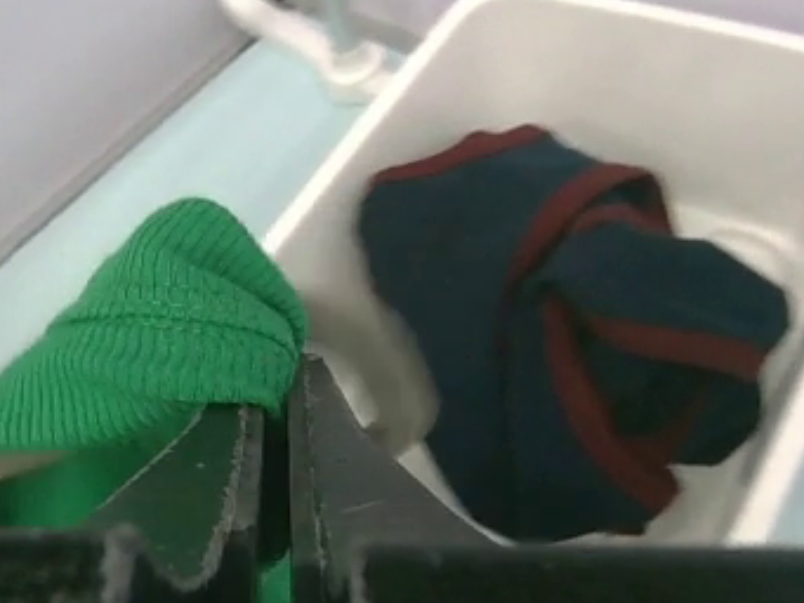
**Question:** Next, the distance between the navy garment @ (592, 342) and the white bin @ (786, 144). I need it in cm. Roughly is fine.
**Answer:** 19

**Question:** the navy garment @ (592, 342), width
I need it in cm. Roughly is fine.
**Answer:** 18

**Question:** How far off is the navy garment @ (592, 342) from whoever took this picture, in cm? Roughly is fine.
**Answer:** 49

